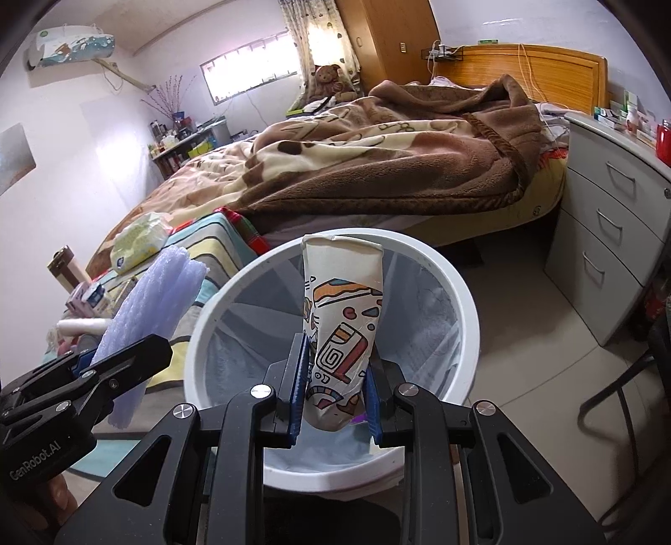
estimated depth of the spot at (442, 228): 53 centimetres
measured distance the spot at (442, 228) to the spot at (424, 228): 5 centimetres
camera proximity the spot at (151, 253) vs the spot at (495, 237): the spot at (151, 253)
